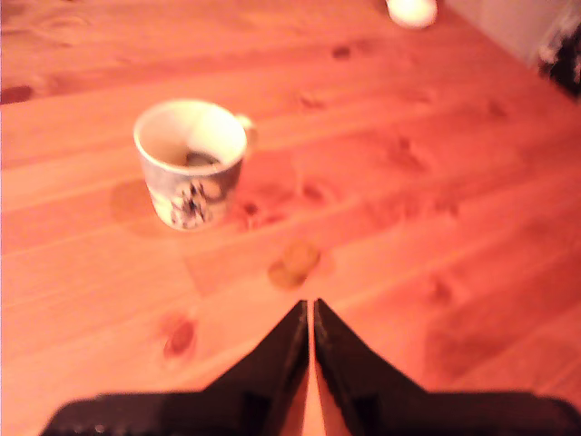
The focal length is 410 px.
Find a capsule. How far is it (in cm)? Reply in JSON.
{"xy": [296, 261], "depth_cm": 31.9}
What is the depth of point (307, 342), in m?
0.108
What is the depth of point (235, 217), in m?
0.376
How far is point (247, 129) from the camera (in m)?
0.355
